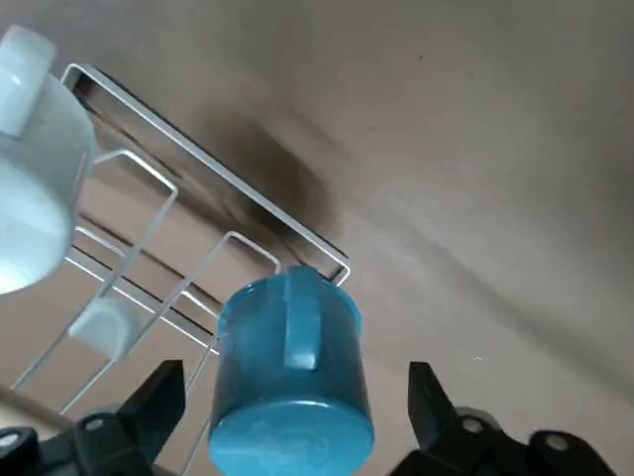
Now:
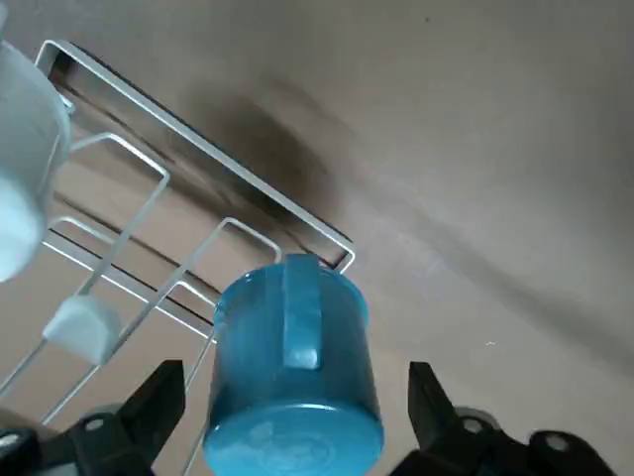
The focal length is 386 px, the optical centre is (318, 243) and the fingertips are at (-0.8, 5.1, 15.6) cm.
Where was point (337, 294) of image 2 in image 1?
[333, 304]
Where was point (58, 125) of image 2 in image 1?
[86, 143]
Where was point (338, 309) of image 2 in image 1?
[334, 318]
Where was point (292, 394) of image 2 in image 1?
[292, 391]
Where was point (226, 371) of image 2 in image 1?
[230, 371]
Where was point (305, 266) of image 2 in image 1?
[305, 277]
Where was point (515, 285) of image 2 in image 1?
[506, 302]
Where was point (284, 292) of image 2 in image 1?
[286, 299]
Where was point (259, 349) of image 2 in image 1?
[261, 351]
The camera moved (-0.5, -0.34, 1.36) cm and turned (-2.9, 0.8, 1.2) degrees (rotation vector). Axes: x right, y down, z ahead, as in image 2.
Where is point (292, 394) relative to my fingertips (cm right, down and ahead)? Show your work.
In image 1: (292, 391)
Lens distortion: small
With the camera's turn undone = (292, 391) rotated by (2.9, -0.8, -1.2) degrees = (290, 370)
Shift in y = 370 − 394 = -24 px
Pixels from centre = 370 − 243 = 127 px
Depth = (focal length × move down − pixels from centre × move ahead) ÷ shift = (386 × (-0.34) − 127 × 1.36) ÷ (-24) = (-131.24 − 172.72) ÷ (-24) = -303.96 ÷ (-24) = 12.7 cm
Right of the camera = (x − centre x) × depth ÷ focal length = (292 − 318) × 12.7 ÷ 386 = -0.9 cm
Down from the camera = (y − centre y) × depth ÷ focal length = (394 − 243) × 12.7 ÷ 386 = 5.0 cm
Offset = (right, down, depth) − fingertips = (-0.9, 5.0, 12.7) − (-0.8, 5.1, 15.6) = (-0.1, -0.1, -2.9) cm
If I closed now, would that point be between the fingertips? maybe
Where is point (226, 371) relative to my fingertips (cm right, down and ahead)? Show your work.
In image 1: (230, 371)
Lens distortion: small
With the camera's turn undone = (230, 371) rotated by (2.9, -0.8, -1.2) degrees = (228, 352)
Shift in y = 352 − 371 = -19 px
Pixels from centre = 352 − 243 = 109 px
Depth = (focal length × move down − pixels from centre × move ahead) ÷ shift = (386 × (-0.34) − 109 × 1.36) ÷ (-19) = (-131.24 − 148.24) ÷ (-19) = -279.48 ÷ (-19) = 14.7 cm
Right of the camera = (x − centre x) × depth ÷ focal length = (226 − 318) × 14.7 ÷ 386 = -3.5 cm
Down from the camera = (y − centre y) × depth ÷ focal length = (371 − 243) × 14.7 ÷ 386 = 4.9 cm
Offset = (right, down, depth) − fingertips = (-3.5, 4.9, 14.7) − (-0.8, 5.1, 15.6) = (-2.7, -0.2, -0.9) cm
If I closed now, would that point be between the fingertips? maybe
